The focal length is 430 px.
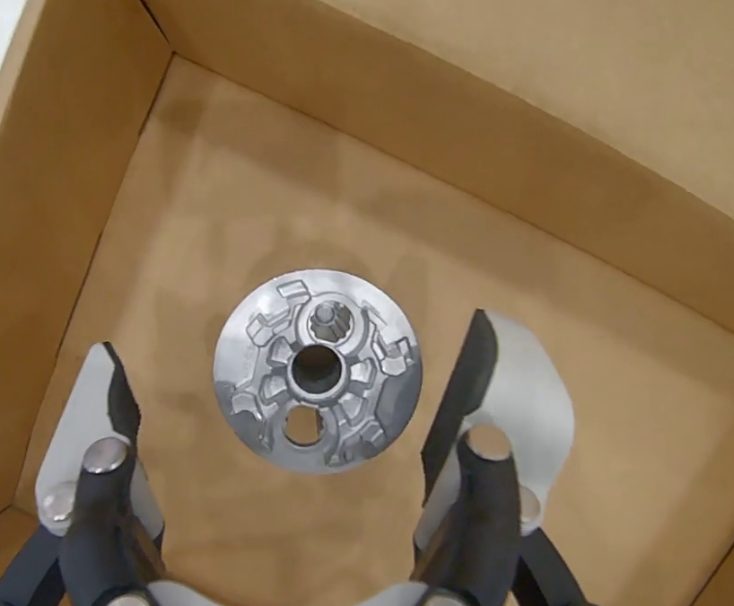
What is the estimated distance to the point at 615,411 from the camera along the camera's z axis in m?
0.185

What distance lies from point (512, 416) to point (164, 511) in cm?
16.1

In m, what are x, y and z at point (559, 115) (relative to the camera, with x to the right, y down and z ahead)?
(0.042, -0.040, 0.099)

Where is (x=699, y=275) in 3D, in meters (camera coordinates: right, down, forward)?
(0.107, -0.008, 0.149)

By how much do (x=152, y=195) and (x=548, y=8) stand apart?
0.139 metres

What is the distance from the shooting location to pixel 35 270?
12.5 cm

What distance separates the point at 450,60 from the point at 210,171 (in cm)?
10.1

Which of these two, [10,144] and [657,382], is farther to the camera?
[657,382]

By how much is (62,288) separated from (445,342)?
0.147m

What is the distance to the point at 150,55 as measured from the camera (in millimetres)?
137

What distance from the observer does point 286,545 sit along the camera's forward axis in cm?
18.2

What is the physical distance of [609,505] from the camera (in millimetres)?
191

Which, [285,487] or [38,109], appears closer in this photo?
[38,109]

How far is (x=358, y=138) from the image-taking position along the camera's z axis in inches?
6.43

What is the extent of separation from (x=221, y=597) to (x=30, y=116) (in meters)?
0.200

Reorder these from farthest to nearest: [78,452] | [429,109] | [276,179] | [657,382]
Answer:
[657,382]
[276,179]
[429,109]
[78,452]

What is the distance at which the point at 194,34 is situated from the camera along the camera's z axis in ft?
0.427

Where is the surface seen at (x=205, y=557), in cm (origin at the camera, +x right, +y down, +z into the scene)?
(-7.1, 11.3, 18.0)

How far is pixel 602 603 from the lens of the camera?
0.198 metres

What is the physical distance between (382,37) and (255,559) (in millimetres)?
200

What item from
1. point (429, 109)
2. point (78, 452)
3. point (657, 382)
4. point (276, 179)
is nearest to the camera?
point (78, 452)

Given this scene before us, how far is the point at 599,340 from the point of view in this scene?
181 mm

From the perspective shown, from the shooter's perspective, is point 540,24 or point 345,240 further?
point 345,240
